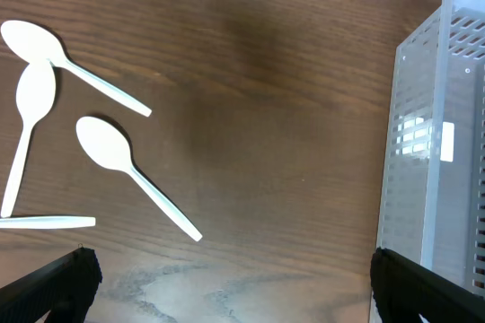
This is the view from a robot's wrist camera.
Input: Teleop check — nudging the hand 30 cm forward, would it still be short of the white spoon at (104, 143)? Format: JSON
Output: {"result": false}
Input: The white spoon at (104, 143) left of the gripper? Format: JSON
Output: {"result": true}
